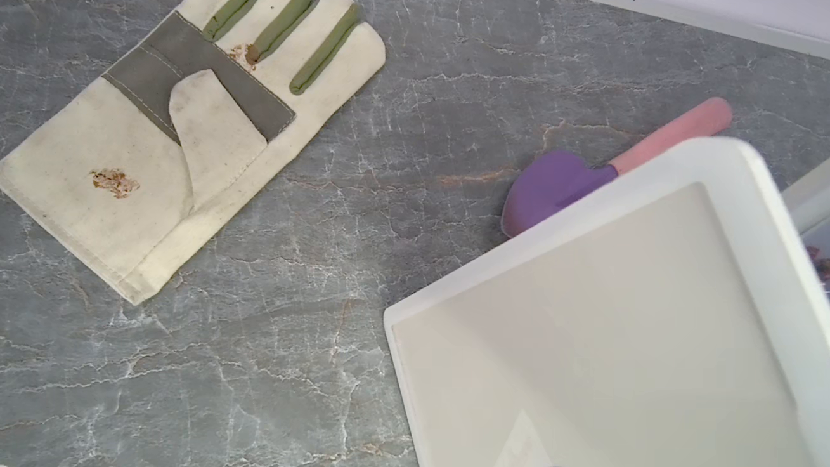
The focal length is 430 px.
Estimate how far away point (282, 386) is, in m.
0.273
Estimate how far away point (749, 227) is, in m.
0.104
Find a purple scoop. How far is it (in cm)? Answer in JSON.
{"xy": [558, 180], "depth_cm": 33.0}
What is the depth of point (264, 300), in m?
0.284
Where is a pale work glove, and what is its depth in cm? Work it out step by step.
Pixel: (139, 170)
Edge pixels: (132, 50), (263, 185)
Apparent span = sqrt((263 - 132)^2 + (185 - 50)^2) = 188 px
Actual span ≈ 13.4 cm
Depth = focal length * actual span / apparent span = 430 * 13.4 / 188 = 30.6 cm
